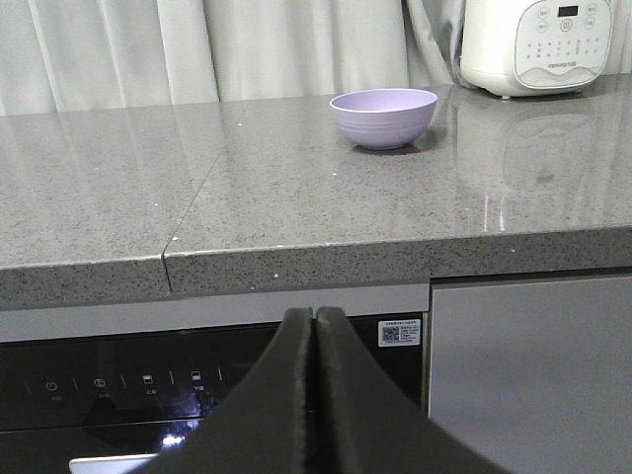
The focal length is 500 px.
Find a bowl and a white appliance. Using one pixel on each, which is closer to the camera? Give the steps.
Bowl: pixel (380, 118), depth ≈ 57.4 cm
White appliance: pixel (525, 46), depth ≈ 75.7 cm
Depths: 57.4 < 75.7
Closer to the camera: bowl
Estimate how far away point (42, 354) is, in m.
0.474
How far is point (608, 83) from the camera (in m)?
0.893
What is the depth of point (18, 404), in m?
0.502
